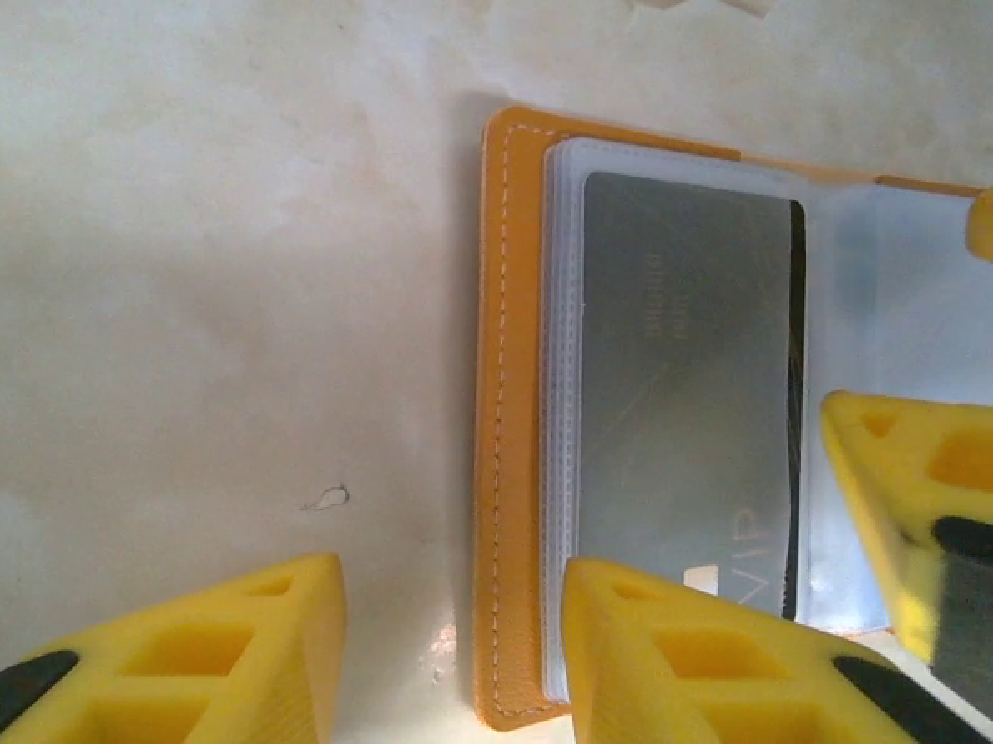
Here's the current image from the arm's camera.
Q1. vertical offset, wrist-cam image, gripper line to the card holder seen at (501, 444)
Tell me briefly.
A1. Should be 10 mm up.

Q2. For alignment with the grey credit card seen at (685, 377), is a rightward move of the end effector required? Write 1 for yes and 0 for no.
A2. 1

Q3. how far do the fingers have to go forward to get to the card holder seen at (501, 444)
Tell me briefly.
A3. Estimated 22 mm.

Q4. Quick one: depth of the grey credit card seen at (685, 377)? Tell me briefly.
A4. 118 mm.

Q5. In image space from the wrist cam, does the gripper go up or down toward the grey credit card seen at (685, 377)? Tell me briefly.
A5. Shift up.

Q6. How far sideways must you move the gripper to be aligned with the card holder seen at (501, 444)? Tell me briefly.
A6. That's 8 mm right.

